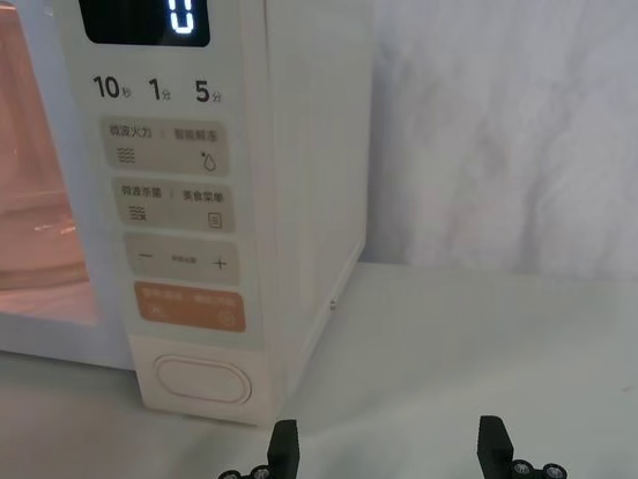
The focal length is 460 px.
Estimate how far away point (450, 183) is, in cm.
52.6
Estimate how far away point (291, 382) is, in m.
0.28
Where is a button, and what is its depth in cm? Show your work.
Pixel: (186, 376)
Endpoints: (155, 371), (250, 388)
Size in pixels = sqrt((250 - 155)^2 + (388 - 371)^2) = 97 px
Actual size ≈ 5.6 cm
Depth = focal length * actual size / size in pixels = 460 * 5.6 / 97 = 26.6 cm
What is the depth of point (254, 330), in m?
0.23
